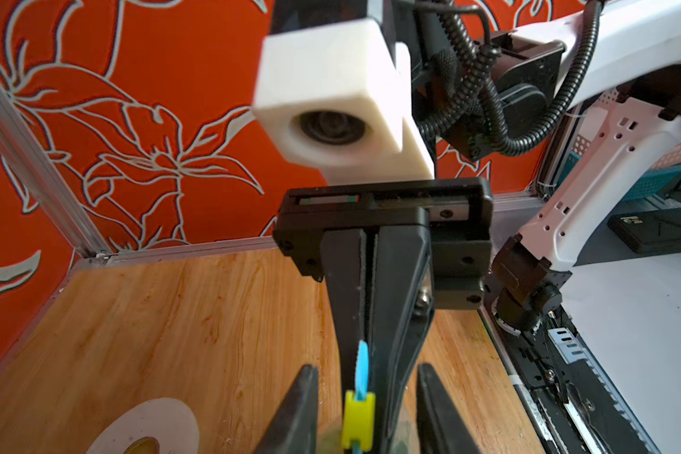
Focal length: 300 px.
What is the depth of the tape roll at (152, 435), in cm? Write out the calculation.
Actual size ≈ 12.4 cm
Edge pixels: (93, 441), (198, 441)
Apparent size = 198 − 93 = 105 px
Depth = focal length × actual size ÷ apparent size = 300 × 12.4 ÷ 105 = 35.4 cm
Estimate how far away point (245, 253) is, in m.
0.592
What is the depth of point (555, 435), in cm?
37.4
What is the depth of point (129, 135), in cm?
52.9
